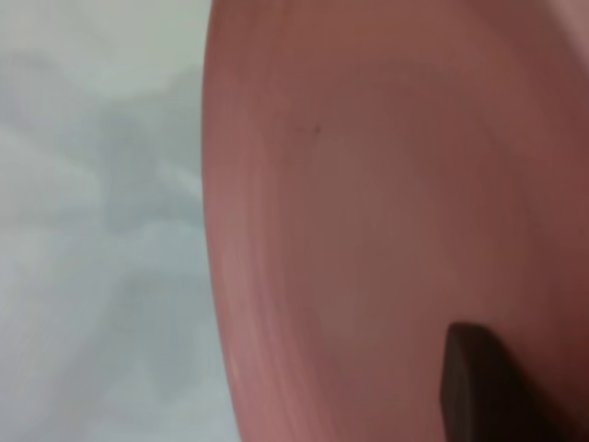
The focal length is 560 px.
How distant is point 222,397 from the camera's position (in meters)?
0.38

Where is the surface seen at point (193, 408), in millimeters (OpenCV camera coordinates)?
(-63, 121, 372)

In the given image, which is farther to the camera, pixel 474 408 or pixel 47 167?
pixel 47 167

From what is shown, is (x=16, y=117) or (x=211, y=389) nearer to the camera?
(x=211, y=389)

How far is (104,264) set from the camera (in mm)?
414

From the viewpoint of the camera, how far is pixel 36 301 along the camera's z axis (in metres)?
0.40

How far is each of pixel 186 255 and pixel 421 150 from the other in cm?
29.2

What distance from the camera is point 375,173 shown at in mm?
181

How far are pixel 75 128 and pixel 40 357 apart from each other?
192mm

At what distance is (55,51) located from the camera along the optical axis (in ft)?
1.65

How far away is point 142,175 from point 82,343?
0.460ft

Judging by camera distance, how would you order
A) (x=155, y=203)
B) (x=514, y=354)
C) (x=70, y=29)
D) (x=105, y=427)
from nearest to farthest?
1. (x=514, y=354)
2. (x=105, y=427)
3. (x=155, y=203)
4. (x=70, y=29)

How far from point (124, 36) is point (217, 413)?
13.56 inches

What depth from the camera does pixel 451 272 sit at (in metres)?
0.15

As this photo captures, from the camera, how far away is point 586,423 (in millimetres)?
99

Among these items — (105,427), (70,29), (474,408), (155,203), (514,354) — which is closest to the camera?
(474,408)

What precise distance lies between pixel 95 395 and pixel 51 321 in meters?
0.06

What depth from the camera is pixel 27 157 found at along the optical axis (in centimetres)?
45.3

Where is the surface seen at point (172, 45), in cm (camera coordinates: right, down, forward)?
(-10.6, -16.4, 51.3)

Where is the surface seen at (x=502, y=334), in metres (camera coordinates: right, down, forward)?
(0.051, 0.026, 0.135)

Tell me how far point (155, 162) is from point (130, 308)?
0.412 feet

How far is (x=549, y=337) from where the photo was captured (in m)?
0.12
